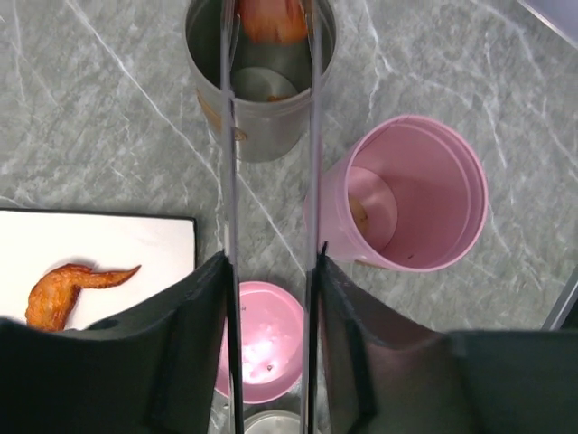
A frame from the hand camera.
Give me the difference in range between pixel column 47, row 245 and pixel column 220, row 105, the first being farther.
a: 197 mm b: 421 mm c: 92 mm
c
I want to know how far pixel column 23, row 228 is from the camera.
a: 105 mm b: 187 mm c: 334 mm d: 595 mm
c
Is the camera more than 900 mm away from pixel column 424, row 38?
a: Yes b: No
b
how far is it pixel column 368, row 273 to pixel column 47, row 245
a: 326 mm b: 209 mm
a
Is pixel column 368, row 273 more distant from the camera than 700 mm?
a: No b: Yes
a
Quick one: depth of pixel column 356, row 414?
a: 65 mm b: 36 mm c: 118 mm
a
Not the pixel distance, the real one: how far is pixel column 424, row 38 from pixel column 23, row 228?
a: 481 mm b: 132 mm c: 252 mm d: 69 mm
a
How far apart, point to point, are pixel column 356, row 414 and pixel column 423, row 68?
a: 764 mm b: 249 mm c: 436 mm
c
